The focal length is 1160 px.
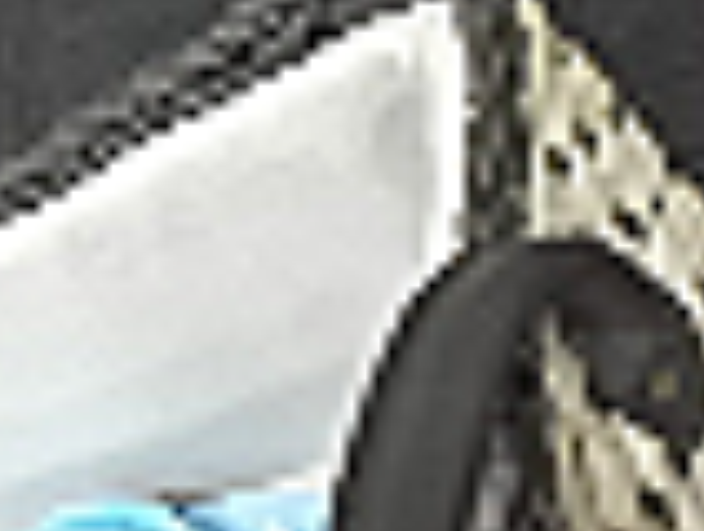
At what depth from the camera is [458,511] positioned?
0.493 feet

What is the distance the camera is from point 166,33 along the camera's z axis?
1.238 m

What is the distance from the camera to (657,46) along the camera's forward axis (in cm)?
87.9

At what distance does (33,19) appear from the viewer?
1.399 metres

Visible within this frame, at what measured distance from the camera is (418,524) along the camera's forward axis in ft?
0.490

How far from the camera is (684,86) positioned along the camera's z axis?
33.84 inches

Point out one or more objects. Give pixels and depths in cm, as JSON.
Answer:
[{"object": "matching handle", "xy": [444, 497], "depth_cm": 15.1}]

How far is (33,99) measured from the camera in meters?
1.360

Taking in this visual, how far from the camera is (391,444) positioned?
15.4cm
